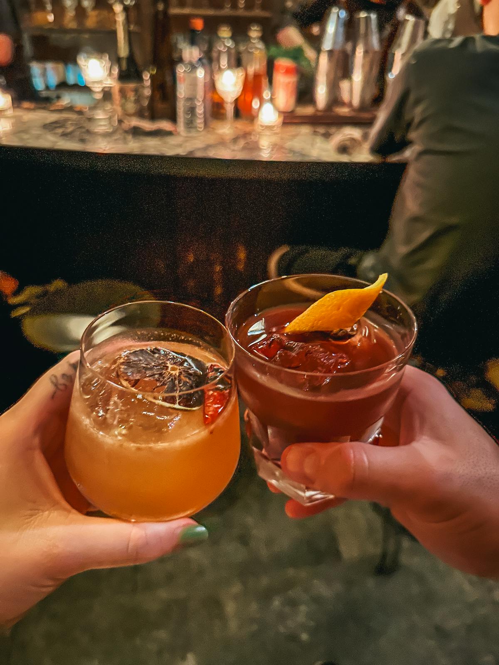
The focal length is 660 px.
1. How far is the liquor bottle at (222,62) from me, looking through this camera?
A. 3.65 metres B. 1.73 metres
B
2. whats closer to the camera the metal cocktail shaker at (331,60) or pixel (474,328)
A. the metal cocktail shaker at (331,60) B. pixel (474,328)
B
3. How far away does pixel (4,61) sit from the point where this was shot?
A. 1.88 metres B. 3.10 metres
A
